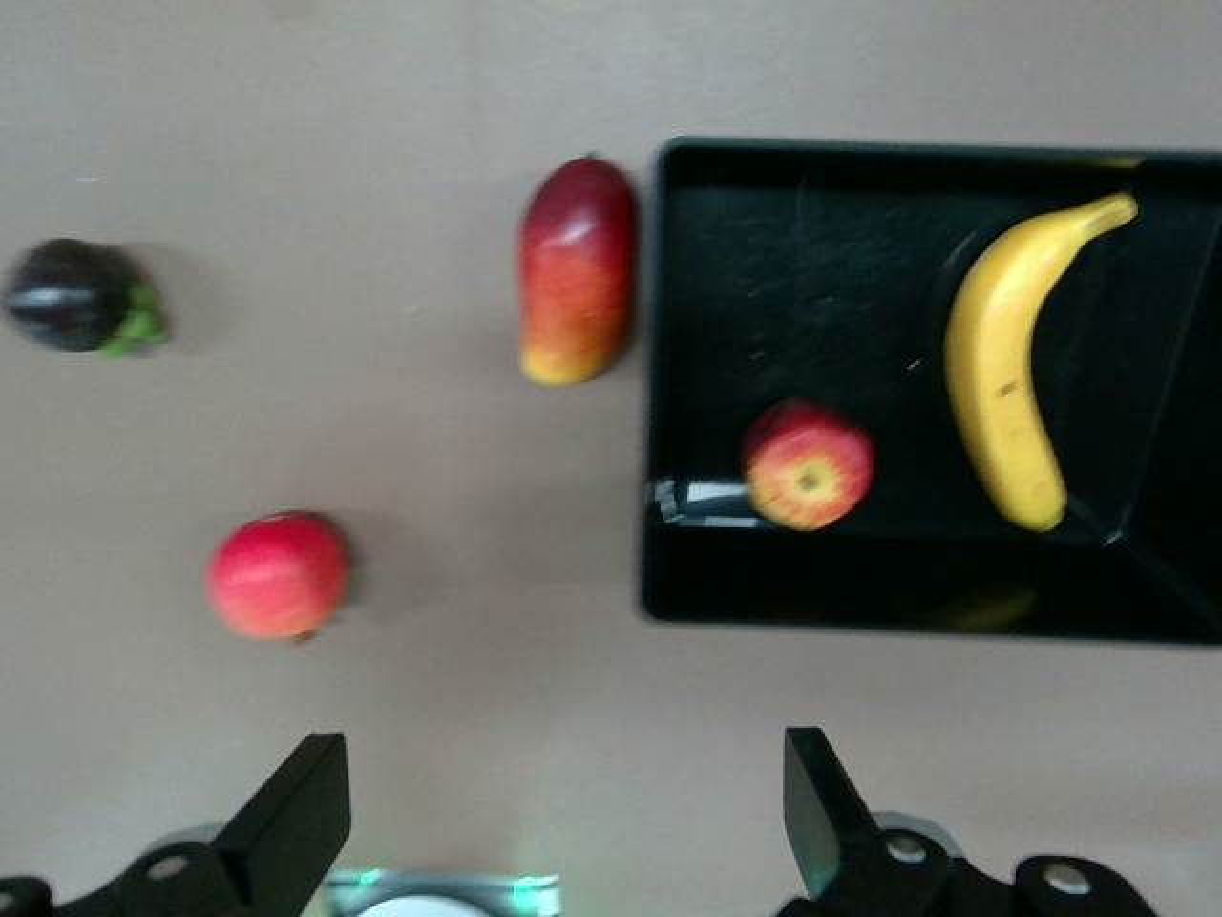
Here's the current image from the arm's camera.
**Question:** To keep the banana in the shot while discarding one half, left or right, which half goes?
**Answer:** left

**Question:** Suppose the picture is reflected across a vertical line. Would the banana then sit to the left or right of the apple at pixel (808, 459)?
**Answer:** left

